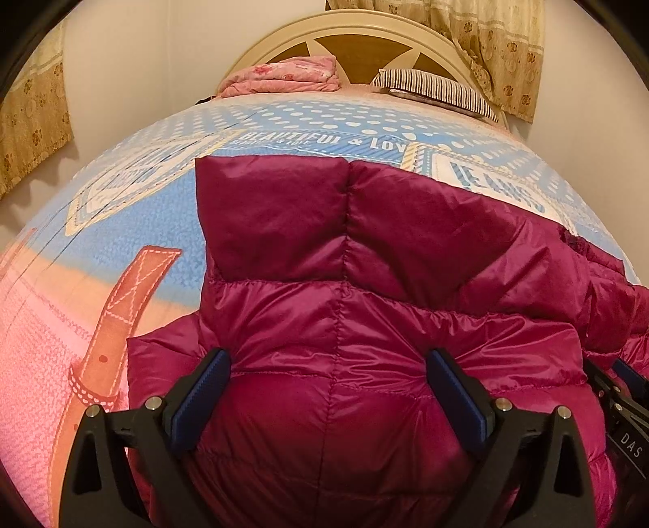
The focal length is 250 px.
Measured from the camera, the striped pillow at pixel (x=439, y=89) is 85.7 cm away.
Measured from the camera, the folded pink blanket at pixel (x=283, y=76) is 84.7 cm away.
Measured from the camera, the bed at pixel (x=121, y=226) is 19.9 cm away.
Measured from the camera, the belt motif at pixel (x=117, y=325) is 12.7 cm away.
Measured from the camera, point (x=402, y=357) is 10.5 cm away.
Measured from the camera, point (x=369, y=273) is 10.6 cm away.
